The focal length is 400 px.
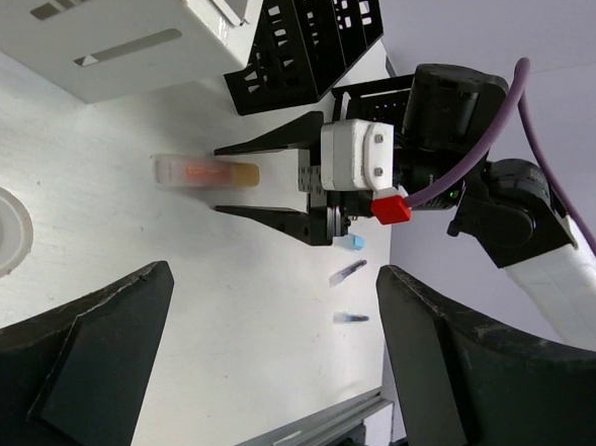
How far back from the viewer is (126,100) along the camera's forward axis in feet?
0.93

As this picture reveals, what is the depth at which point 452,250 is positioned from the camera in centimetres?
88.5

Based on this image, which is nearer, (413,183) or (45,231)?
(45,231)

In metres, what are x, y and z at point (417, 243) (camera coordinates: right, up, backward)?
(0.274, -0.046, -0.920)

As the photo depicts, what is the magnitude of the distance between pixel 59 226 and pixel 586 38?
0.95 m

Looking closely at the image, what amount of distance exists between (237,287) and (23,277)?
20.4cm

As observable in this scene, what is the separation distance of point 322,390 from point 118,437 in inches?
20.12

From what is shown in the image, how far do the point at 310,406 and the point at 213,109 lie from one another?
0.41m

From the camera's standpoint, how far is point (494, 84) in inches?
10.84

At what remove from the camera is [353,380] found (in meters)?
0.69

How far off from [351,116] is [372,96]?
0.135ft

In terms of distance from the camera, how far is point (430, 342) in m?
0.09

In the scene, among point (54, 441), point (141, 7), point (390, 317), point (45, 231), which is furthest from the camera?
point (45, 231)

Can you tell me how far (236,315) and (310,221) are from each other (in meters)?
0.15

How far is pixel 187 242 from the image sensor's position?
33.7cm

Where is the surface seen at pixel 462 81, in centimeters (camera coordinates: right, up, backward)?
(11.3, 9.7, -27.5)

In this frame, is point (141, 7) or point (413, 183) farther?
point (413, 183)

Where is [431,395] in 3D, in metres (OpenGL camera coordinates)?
(0.032, -0.041, -0.094)

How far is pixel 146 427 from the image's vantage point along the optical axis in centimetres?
29.7

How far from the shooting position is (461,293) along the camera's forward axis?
2.817 ft

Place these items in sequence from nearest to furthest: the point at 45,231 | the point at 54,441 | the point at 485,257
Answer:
the point at 54,441 < the point at 45,231 < the point at 485,257

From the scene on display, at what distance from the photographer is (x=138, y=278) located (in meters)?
0.12

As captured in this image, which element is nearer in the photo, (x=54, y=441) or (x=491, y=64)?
(x=54, y=441)
